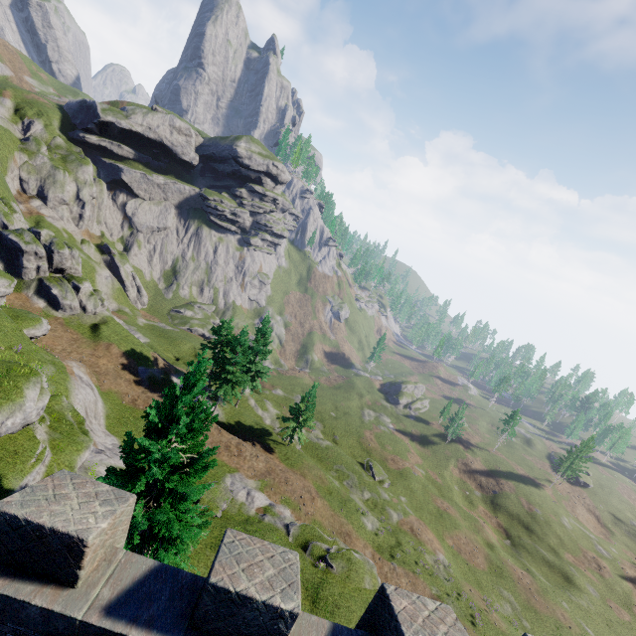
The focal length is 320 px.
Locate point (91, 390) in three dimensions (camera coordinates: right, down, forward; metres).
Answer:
(-21.06, 6.71, 29.62)

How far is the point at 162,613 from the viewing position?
4.56 m

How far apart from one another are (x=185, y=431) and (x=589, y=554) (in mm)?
77475

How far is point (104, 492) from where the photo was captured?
5246 millimetres

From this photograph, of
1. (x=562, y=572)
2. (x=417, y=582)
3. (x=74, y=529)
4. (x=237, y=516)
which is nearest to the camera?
(x=74, y=529)

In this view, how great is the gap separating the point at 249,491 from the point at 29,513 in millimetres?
30345

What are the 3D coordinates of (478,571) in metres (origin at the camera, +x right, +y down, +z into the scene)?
(21.26, 33.63, 42.12)

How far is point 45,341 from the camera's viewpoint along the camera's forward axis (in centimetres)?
3466

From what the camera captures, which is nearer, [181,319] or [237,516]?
[237,516]

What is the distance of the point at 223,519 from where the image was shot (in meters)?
25.2

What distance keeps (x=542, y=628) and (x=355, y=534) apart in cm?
2615

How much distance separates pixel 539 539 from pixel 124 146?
11144 centimetres

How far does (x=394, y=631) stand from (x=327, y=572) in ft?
79.2

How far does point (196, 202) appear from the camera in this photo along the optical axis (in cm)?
7731

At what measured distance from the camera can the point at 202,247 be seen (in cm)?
7869

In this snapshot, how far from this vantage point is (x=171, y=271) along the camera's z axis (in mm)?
74375

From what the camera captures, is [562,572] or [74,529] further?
[562,572]

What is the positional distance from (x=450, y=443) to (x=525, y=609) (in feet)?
114

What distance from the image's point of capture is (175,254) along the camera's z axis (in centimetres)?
7519

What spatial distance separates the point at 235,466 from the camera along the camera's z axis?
34.8 metres

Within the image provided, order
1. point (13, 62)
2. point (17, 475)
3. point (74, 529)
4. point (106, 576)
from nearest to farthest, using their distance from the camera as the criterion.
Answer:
point (74, 529) → point (106, 576) → point (17, 475) → point (13, 62)

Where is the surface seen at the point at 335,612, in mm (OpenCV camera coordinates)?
(1175, 19907, 21484)
